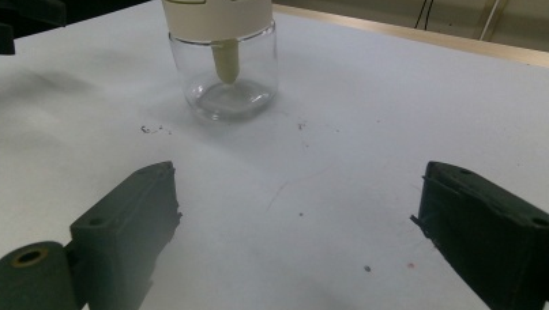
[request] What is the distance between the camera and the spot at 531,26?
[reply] Roughly 113.5 cm.
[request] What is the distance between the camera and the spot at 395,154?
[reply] Roughly 21.2 cm.
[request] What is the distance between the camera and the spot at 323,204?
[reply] Roughly 18.2 cm.
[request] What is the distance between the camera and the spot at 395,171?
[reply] Roughly 19.9 cm.
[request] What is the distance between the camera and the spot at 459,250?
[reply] Roughly 7.9 cm.
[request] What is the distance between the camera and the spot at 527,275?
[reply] Roughly 6.3 cm.
